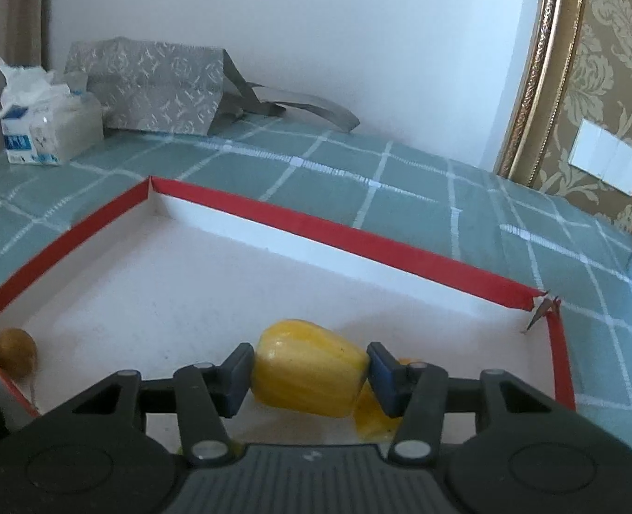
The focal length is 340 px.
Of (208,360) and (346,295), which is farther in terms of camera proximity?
(346,295)

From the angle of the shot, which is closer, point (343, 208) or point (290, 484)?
point (290, 484)

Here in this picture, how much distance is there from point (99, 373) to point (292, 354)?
4.41 inches

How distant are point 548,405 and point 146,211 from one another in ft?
0.917

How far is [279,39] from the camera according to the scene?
586mm

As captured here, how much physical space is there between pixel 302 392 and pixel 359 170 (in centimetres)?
30.8

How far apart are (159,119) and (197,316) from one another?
12.84 inches

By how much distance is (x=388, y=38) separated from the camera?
537mm

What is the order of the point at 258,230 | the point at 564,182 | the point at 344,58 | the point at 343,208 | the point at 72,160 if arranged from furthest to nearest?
the point at 344,58 → the point at 564,182 → the point at 72,160 → the point at 343,208 → the point at 258,230

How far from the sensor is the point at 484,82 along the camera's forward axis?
53.1cm

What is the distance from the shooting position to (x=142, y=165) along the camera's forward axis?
0.337 metres

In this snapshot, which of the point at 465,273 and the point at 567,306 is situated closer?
the point at 465,273

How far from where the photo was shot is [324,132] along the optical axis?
1.568ft

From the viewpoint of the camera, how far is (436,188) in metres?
0.384

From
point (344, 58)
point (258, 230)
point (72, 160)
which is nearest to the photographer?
point (258, 230)

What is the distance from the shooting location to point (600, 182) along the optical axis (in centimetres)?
47.2

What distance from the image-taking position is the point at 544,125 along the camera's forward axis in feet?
1.494

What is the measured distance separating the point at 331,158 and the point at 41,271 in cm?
32.9

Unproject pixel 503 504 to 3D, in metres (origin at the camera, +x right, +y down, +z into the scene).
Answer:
(0.029, 0.038, 0.037)

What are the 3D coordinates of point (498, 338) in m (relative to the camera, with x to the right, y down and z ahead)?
(0.122, 0.054, 0.204)

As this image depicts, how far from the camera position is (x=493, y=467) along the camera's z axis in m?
0.046

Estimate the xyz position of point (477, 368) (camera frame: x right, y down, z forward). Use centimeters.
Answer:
(9.7, 6.6, 18.5)

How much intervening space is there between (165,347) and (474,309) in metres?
0.194
